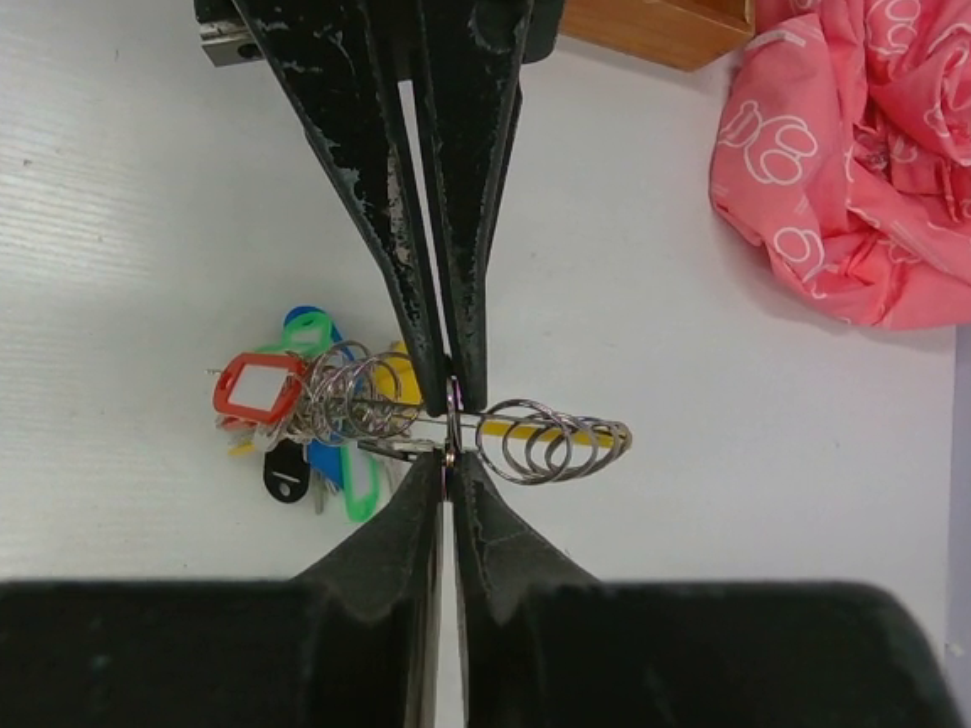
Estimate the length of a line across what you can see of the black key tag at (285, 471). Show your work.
Actual size ≈ 1.9 cm
Endpoints: (263, 471), (309, 471)
Size in pixels = 309 - 263 = 46 px
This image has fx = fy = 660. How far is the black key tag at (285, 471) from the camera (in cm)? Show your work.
Distance = focal length · actual size / size in pixels = 660 · 1.9 / 46 = 27.3 cm
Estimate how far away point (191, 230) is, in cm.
27.8
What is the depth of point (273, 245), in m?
0.293
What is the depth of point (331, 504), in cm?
30.4
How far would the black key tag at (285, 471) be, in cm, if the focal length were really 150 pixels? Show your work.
Distance = focal length · actual size / size in pixels = 150 · 1.9 / 46 = 6.2 cm
